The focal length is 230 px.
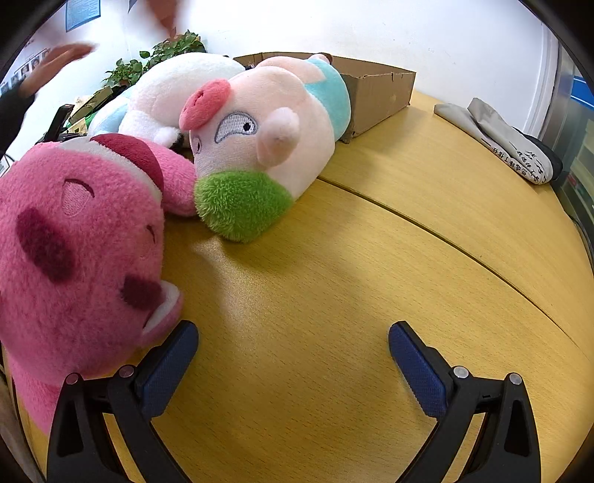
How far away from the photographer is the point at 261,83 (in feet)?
0.346

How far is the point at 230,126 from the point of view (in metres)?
0.110

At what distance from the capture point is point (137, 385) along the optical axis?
0.055 meters

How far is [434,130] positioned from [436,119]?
10.4 cm

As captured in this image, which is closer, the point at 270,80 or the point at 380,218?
the point at 270,80

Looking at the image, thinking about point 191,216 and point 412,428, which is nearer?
point 412,428

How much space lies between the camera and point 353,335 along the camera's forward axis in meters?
0.112

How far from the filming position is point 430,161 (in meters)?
0.225

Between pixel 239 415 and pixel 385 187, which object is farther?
pixel 385 187

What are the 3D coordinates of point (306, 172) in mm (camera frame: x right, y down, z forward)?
(8, -54, 142)

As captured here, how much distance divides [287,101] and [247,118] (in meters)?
0.028

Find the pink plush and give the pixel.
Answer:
(74,242)

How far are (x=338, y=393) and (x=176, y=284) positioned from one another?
113mm

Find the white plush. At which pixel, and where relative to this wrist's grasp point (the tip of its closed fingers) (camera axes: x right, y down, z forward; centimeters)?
[175, 93], offset (-11.6, -19.4, 2.8)

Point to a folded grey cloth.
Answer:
(501, 138)

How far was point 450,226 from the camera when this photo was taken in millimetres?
159

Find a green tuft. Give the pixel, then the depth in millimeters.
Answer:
(242, 204), 123 millimeters

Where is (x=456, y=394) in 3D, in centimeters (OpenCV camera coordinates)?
(5.4, 4.6, 5.0)

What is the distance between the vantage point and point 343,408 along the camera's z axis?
8.9cm

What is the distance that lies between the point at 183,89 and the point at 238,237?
16.6 cm

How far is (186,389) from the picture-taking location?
93mm
